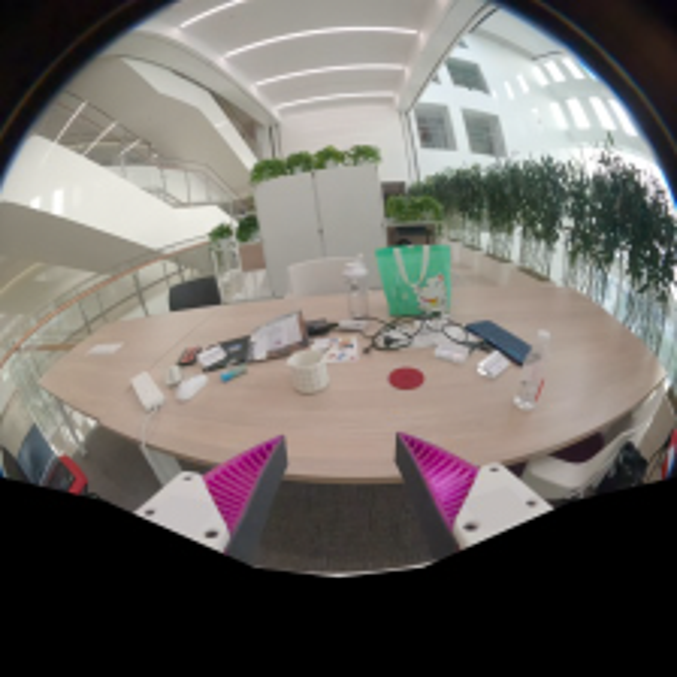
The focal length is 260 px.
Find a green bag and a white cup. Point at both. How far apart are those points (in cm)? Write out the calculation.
Green bag: at (418, 279), depth ≈ 86.6 cm
White cup: at (309, 373), depth ≈ 59.2 cm
Difference across the image ≈ 43.8 cm
Depth difference = 86.6 − 59.2 = 27.4 cm
Distance = √(difference across the image² + depth difference²) = √(43.8² + 27.4²) = 51.7 cm
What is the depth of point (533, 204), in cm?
204.8
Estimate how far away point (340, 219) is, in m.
2.874
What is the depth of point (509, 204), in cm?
254.2
